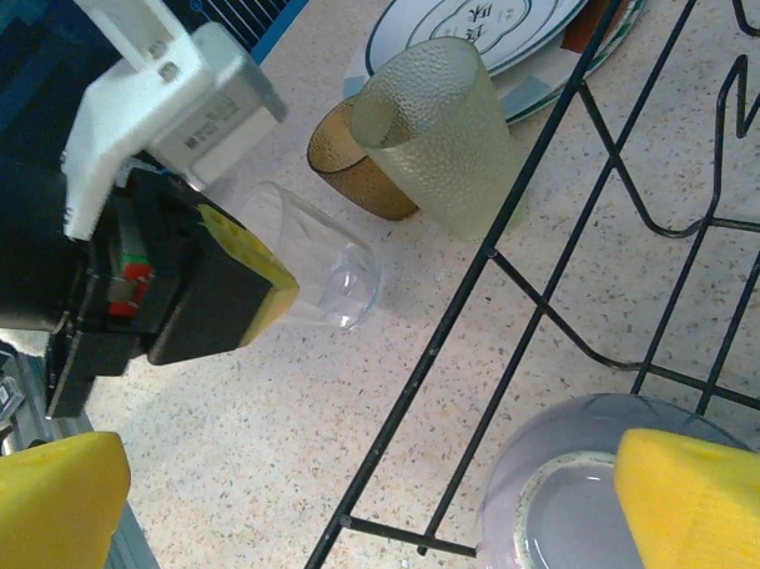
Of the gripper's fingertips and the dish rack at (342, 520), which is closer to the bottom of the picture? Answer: The dish rack at (342, 520) is nearer the bottom of the picture than the gripper's fingertips.
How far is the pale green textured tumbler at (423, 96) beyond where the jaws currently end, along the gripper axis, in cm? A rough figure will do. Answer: Approximately 22 centimetres.
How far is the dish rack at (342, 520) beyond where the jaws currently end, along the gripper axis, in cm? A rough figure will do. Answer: Approximately 4 centimetres.
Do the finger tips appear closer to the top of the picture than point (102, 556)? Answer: Yes.
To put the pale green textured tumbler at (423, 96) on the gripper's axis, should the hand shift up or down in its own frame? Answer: Shift up.
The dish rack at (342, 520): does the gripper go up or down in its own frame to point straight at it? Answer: You'd move down.
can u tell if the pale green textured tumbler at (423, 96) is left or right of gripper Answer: Easy: right.
